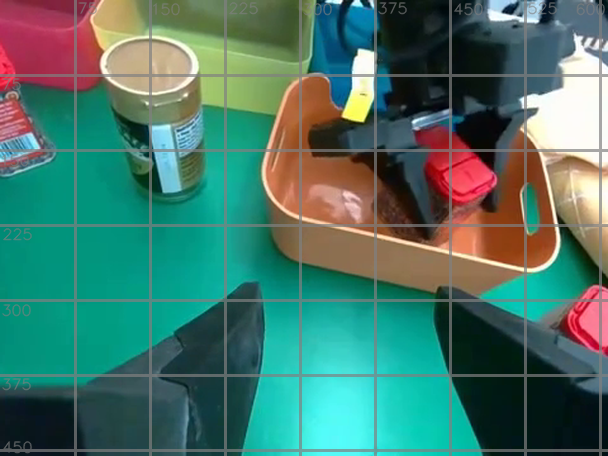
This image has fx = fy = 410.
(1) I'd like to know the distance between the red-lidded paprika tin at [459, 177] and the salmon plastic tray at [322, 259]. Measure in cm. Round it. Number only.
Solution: 11
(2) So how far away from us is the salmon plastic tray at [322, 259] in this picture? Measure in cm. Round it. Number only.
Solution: 30
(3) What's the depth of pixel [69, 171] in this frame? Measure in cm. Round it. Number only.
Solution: 34
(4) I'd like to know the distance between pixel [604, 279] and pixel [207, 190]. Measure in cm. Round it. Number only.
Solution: 36
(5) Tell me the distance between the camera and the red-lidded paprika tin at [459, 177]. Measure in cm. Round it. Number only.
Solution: 28
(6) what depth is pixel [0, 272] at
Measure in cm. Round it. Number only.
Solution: 28
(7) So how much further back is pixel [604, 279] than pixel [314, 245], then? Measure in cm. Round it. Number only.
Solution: 8
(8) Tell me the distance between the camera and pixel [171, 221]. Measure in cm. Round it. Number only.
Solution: 33
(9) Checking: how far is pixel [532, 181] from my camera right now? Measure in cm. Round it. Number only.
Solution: 31
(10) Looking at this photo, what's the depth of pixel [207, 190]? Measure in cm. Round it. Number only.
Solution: 35
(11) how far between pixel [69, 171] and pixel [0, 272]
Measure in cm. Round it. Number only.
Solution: 9
